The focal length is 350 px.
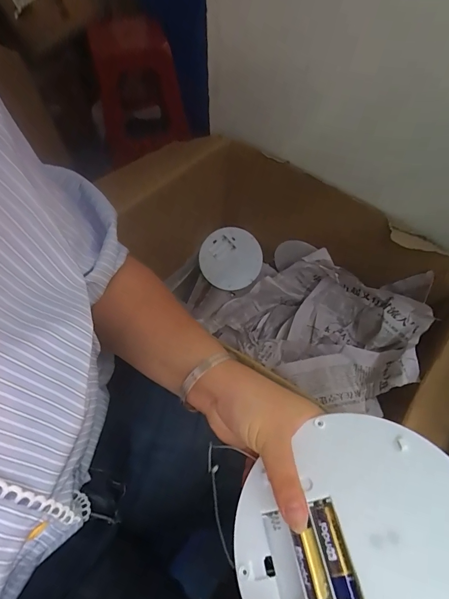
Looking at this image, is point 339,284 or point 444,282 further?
point 339,284

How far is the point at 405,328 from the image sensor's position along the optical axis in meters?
0.556

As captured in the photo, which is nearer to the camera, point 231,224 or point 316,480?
point 316,480

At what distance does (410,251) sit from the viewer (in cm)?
56.7

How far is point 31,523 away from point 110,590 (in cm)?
24.9

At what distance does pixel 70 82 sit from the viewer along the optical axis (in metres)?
1.395

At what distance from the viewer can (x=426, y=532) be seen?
20.5 cm

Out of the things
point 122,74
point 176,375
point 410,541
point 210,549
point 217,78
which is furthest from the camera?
point 122,74

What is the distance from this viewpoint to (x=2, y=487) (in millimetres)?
179

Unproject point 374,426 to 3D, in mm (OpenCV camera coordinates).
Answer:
(104, 88, 243)

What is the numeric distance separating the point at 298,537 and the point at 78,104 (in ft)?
5.559

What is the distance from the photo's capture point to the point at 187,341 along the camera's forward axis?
297mm

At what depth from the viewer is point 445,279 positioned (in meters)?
0.564

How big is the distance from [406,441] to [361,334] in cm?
41.8

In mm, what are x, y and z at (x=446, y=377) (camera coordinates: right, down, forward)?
(280, 99, 441)

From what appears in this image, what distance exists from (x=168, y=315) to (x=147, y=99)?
138.8cm

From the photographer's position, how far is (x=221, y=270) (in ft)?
2.823

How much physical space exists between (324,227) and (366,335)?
0.224 metres

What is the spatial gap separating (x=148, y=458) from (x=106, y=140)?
1.463 m

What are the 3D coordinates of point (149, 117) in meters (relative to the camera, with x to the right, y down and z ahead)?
(-0.313, -0.754, 1.454)

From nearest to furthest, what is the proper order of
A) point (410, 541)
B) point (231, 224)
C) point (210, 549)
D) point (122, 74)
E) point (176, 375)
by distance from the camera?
point (410, 541) → point (176, 375) → point (210, 549) → point (231, 224) → point (122, 74)

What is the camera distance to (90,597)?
13.57 inches

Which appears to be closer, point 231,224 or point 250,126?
point 250,126
